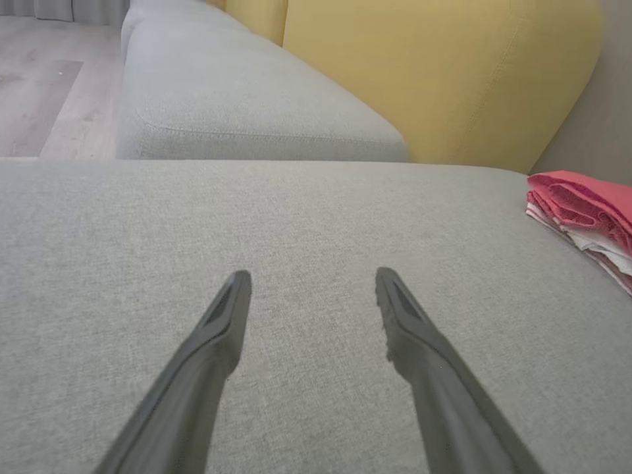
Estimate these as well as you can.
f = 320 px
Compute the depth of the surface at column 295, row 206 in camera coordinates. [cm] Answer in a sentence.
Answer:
The depth is 28.1cm.
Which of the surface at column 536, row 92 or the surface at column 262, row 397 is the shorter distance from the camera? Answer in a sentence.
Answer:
The nearer one is the surface at column 262, row 397.
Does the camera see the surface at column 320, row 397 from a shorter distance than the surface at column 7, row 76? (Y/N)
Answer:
Y
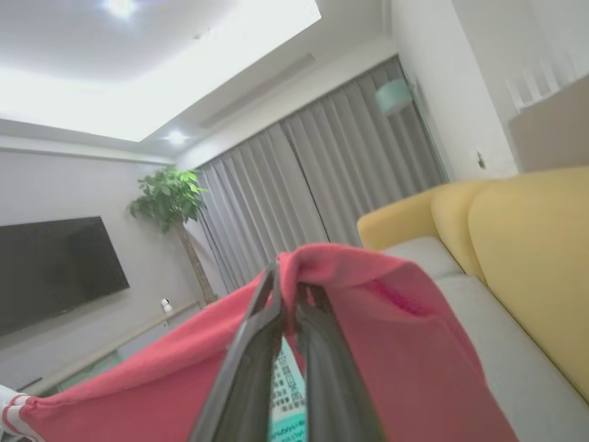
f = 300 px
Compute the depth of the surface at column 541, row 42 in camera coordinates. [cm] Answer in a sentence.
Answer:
The depth is 133.7cm.
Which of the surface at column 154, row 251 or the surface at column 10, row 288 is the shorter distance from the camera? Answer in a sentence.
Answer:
The nearer one is the surface at column 10, row 288.
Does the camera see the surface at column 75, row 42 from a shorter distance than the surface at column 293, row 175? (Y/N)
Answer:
Y
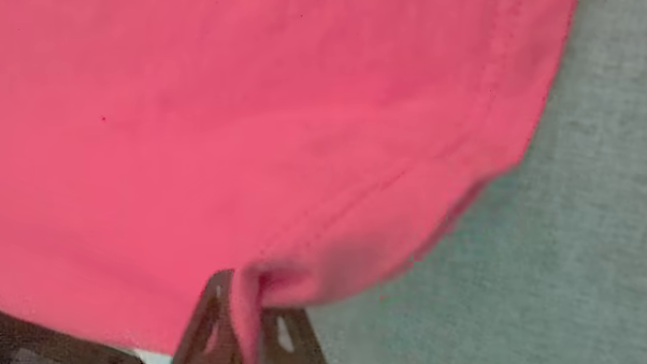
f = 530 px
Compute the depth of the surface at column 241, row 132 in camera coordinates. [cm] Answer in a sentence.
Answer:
The depth is 16.6cm.
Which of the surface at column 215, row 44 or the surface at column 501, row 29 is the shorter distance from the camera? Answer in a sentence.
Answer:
The nearer one is the surface at column 501, row 29.
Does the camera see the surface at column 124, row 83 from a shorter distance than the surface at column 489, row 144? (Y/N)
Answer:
N
